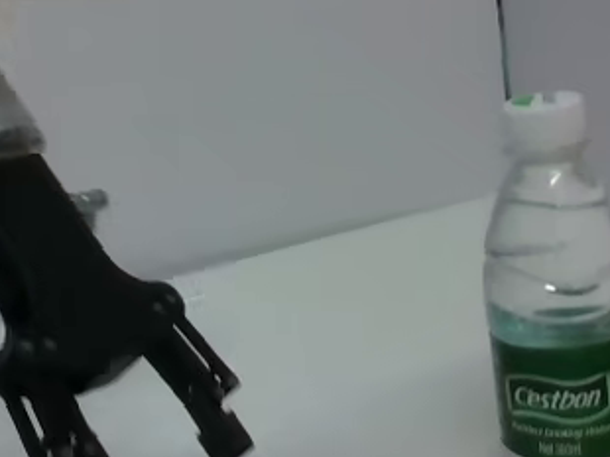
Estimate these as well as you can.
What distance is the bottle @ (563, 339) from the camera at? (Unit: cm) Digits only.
48.5

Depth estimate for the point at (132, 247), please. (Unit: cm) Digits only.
91.4

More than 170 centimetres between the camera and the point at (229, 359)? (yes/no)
No

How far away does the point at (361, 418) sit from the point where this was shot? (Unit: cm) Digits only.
63.9

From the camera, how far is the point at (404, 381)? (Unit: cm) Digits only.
67.6

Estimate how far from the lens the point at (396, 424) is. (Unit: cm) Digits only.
62.5

